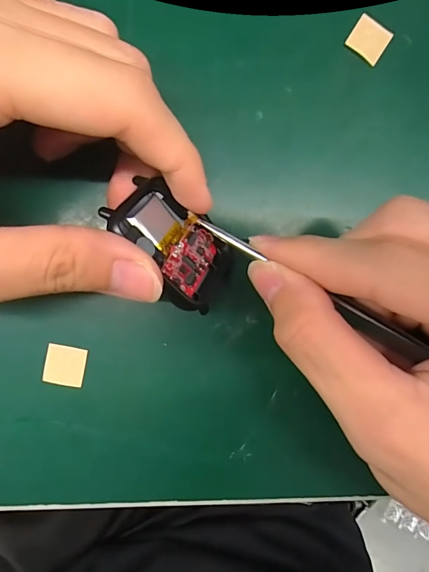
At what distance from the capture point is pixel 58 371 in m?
0.150

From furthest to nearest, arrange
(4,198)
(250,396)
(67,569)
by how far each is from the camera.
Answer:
(67,569)
(250,396)
(4,198)

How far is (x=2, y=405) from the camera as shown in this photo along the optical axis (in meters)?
0.149

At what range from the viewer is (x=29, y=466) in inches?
5.96

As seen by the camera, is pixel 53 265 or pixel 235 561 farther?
pixel 235 561

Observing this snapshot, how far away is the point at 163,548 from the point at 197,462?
21.1cm

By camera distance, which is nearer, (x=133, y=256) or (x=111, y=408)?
(x=133, y=256)

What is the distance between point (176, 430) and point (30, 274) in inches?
3.53

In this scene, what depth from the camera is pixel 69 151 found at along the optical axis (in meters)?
0.139

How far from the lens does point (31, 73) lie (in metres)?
0.085

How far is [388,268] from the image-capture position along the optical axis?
0.104 metres

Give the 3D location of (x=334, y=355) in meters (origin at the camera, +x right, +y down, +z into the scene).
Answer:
(0.036, 0.021, 0.112)

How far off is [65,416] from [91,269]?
7.3cm

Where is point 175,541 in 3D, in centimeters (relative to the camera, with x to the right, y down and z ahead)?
(-3.3, 21.3, 31.5)

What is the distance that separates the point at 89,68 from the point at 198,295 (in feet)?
0.245

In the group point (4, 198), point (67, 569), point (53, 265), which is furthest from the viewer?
point (67, 569)

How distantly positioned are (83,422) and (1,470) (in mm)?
38

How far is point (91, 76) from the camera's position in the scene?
0.092 metres

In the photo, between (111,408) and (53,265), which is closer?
(53,265)

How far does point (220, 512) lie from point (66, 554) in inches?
5.08

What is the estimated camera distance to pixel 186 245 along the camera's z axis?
0.139 metres

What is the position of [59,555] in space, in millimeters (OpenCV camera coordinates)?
(-122, 212, 298)

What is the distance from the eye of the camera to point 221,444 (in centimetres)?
15.9
